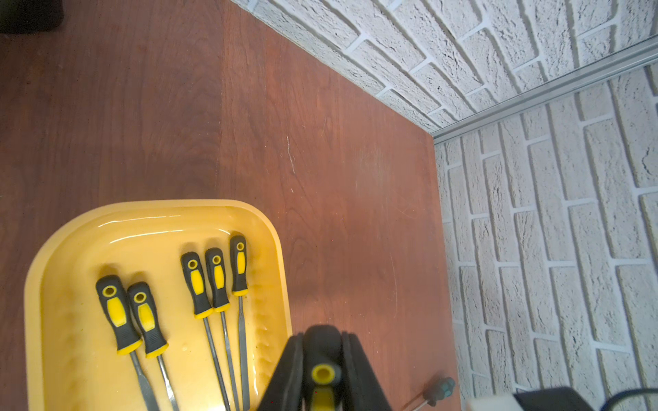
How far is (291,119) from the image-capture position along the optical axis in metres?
0.35

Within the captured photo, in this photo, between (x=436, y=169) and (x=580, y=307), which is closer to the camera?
(x=580, y=307)

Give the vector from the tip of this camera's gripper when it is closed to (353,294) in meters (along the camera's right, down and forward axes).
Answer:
(0.048, 0.080, 0.284)

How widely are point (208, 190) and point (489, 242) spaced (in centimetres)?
66.2

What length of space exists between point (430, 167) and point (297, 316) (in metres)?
0.53

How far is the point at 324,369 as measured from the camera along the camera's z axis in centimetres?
7.5

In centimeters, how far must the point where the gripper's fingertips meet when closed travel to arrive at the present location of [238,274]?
18.7

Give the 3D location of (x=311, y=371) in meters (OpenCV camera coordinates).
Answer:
(-0.004, 0.049, 0.075)

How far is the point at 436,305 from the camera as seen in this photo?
555 millimetres

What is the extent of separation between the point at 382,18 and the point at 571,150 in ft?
1.60

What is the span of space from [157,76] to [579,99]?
30.70 inches

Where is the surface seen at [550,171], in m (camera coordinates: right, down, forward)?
(0.515, -0.083, 0.522)

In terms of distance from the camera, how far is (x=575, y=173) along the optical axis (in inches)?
19.34

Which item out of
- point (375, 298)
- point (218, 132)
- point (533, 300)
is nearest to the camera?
point (218, 132)

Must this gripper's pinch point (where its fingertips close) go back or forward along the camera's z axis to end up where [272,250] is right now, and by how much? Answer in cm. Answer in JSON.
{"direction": "forward", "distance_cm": 14.6}

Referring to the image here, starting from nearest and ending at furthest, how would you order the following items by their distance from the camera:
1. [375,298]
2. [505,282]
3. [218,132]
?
[218,132]
[375,298]
[505,282]

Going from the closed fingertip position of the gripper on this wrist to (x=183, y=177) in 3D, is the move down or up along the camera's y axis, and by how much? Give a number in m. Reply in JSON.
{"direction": "up", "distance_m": 0.083}

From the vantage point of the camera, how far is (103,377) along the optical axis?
186mm

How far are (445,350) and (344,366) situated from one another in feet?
2.03

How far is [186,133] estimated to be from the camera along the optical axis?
258mm

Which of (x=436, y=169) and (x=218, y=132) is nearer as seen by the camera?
(x=218, y=132)

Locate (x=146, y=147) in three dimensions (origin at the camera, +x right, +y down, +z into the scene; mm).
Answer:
(-180, -59, 232)

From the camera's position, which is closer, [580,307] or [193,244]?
[193,244]

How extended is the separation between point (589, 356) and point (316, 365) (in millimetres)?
689

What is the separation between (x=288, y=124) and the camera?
0.35m

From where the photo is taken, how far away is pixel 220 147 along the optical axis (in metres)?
0.28

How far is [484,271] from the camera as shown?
600 mm
